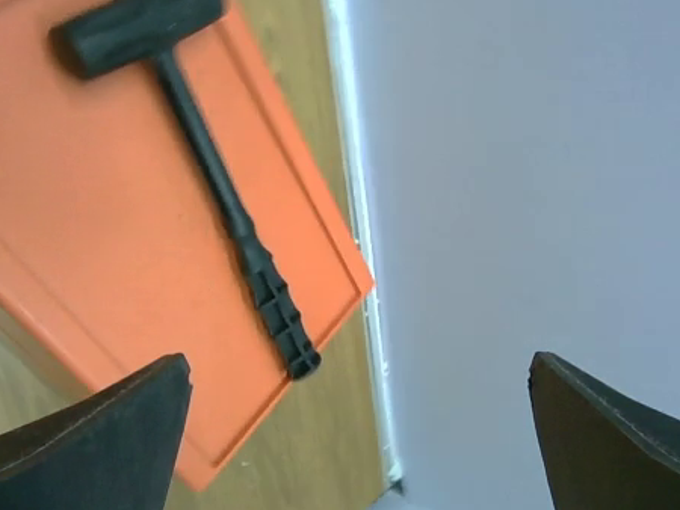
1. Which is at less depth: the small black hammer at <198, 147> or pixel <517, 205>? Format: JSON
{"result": "small black hammer at <198, 147>"}
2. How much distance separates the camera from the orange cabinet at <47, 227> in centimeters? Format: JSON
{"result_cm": 23.7}
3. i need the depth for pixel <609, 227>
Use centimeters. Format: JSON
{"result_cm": 42.3}
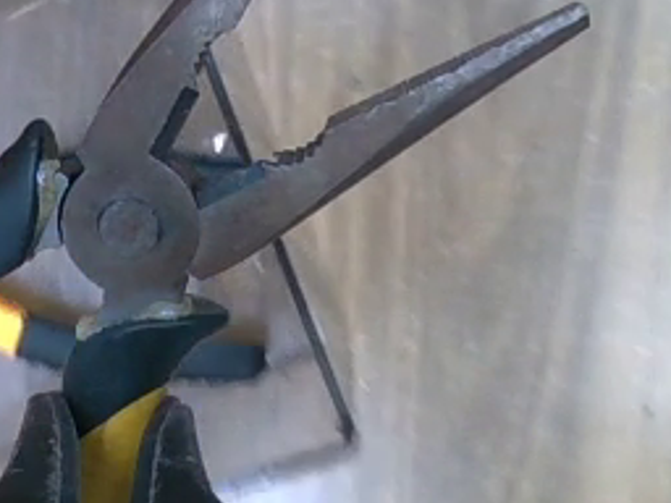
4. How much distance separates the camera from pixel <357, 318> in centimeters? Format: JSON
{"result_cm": 25.7}
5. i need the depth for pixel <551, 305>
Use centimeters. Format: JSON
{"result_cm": 25.6}
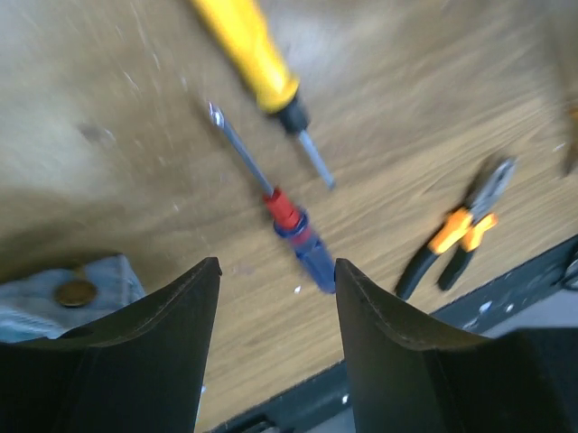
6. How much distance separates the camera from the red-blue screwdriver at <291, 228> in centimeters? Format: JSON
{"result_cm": 19.2}
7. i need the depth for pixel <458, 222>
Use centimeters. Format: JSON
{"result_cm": 26.6}
